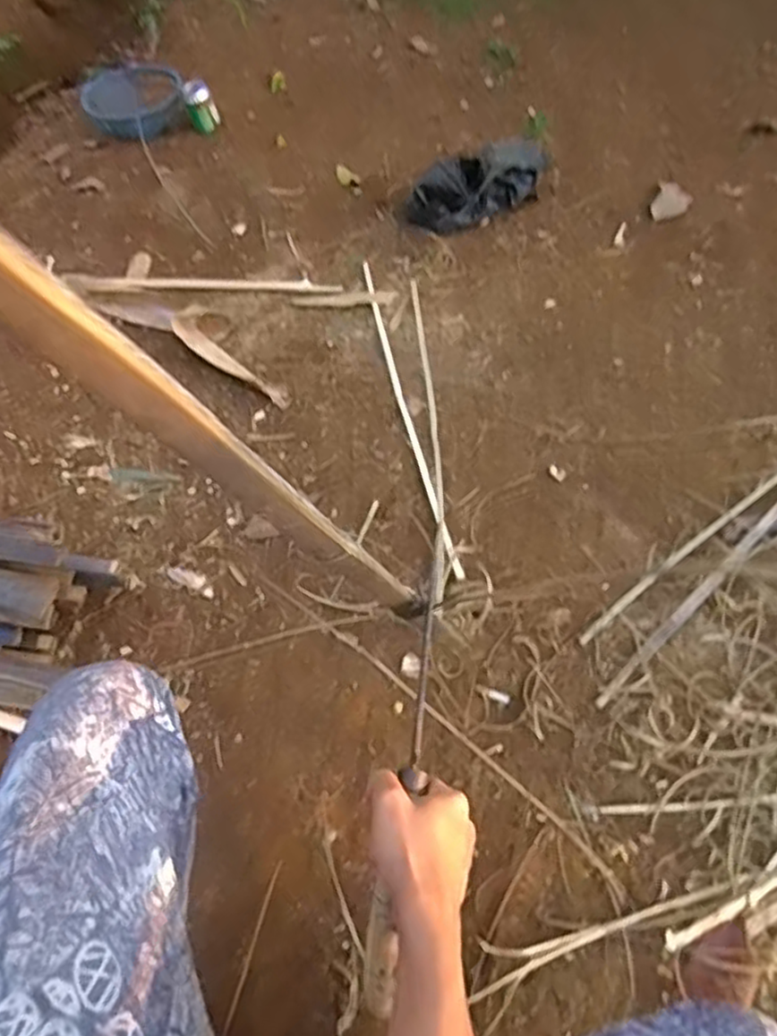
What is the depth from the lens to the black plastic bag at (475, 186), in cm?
144.5
